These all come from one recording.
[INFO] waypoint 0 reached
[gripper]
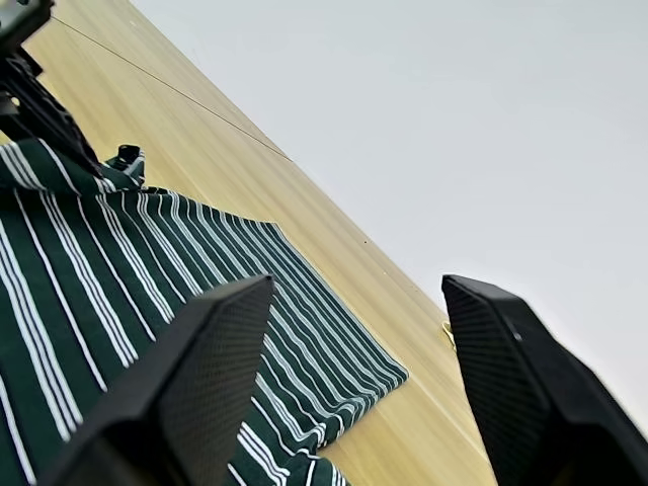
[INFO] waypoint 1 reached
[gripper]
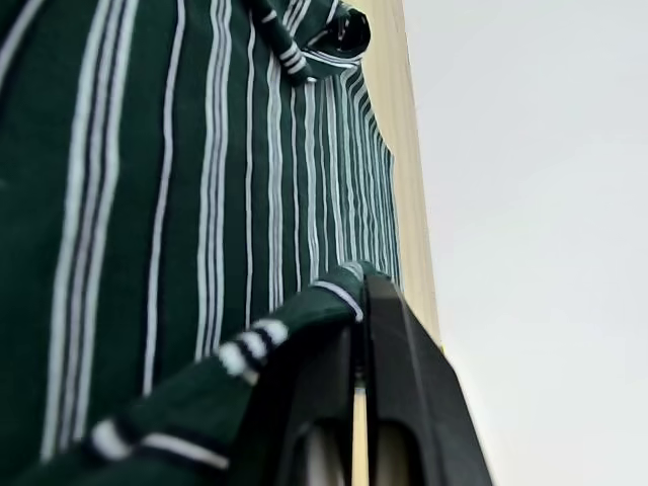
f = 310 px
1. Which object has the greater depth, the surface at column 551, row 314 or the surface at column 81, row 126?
The surface at column 551, row 314.
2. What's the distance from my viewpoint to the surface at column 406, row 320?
7.0cm.
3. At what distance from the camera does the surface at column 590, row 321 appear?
56.8cm.
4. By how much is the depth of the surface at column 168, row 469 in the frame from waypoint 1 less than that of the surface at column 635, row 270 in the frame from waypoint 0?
48.0cm.
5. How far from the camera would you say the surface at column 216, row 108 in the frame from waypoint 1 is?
13.3cm.
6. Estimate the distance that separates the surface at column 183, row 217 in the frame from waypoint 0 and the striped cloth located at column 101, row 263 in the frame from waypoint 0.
11.5cm.
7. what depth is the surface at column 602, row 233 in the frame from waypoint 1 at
57.7cm.
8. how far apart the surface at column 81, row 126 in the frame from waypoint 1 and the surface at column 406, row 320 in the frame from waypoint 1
10.4cm.
